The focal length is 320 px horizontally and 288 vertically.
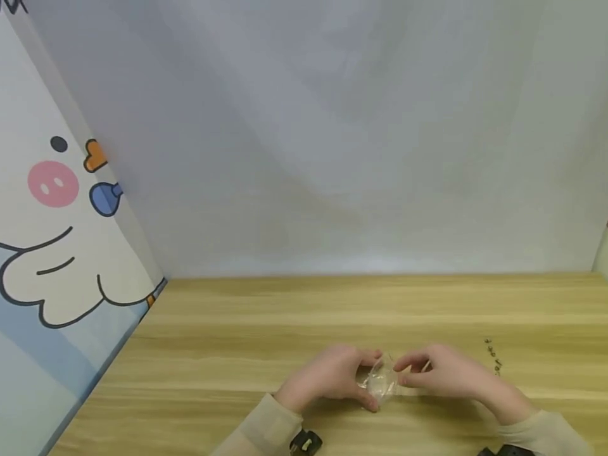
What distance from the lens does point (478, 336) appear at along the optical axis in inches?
22.68

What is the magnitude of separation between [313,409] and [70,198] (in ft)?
1.920

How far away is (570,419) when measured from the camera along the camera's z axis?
414 millimetres

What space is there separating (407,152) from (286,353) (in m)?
0.480

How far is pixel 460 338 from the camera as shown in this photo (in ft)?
1.896

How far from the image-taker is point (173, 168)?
713 millimetres

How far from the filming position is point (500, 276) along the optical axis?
2.183 ft

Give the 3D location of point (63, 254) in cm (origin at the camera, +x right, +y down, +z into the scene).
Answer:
(-42.1, 5.1, 59.9)

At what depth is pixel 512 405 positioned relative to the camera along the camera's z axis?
1.192ft

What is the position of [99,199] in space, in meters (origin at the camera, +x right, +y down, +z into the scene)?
(-0.401, -0.061, 0.665)

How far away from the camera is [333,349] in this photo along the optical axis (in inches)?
19.51

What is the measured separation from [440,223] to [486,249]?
12.1cm

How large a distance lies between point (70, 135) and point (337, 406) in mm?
697

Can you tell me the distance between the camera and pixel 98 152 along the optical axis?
66.5cm

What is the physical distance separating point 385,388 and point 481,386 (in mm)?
184

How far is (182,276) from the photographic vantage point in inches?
32.90

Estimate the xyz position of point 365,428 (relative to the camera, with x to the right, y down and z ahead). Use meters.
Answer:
(0.093, 0.333, 0.478)
